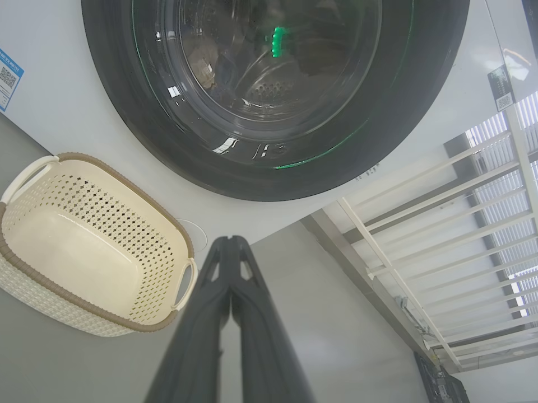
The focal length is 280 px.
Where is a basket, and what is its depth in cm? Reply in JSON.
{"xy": [89, 252], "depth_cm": 50.8}
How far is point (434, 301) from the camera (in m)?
1.704
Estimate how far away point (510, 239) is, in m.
1.366
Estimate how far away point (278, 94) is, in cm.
43.1
